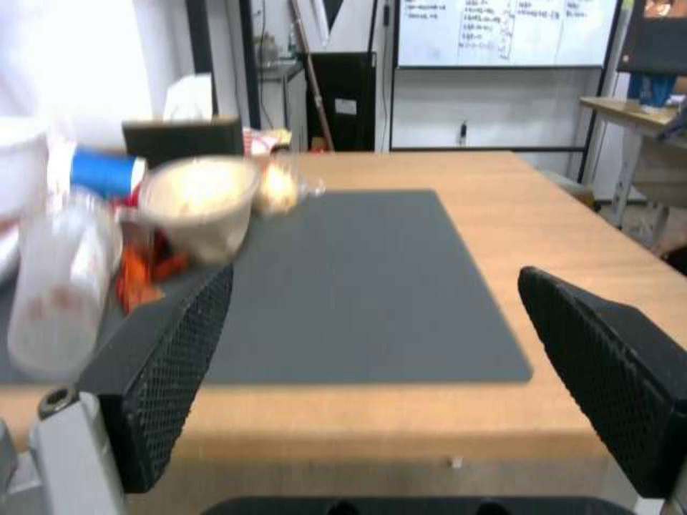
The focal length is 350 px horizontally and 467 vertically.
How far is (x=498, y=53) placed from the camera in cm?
245.5

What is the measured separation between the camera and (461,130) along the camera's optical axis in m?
2.93

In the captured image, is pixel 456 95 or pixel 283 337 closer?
pixel 283 337

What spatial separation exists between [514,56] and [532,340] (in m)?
2.66

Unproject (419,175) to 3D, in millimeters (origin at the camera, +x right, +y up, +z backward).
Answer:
(147, 121, -686)

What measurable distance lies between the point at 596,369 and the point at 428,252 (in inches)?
13.81

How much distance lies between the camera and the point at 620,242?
43.1cm

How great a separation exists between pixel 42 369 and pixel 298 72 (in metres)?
2.14

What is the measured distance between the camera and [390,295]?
14.33 inches

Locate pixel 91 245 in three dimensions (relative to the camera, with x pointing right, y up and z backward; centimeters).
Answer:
(-24.4, 0.8, -33.0)

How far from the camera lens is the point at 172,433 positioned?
0.08 metres

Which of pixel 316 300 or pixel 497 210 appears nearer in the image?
pixel 316 300

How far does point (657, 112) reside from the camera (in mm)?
1129

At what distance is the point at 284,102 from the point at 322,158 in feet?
4.11

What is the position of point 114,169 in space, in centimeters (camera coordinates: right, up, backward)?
(-36.3, 10.3, -54.0)

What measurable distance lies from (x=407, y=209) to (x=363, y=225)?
0.282 feet

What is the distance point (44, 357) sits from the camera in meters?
0.28

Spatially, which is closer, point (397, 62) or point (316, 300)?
point (316, 300)

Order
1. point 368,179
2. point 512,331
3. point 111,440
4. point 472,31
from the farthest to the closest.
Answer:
point 472,31
point 368,179
point 512,331
point 111,440

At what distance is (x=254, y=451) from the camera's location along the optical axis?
0.24 meters

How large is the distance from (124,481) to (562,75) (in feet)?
11.35

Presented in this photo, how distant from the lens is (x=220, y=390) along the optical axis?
0.27m

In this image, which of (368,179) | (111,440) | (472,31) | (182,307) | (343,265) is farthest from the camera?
(472,31)
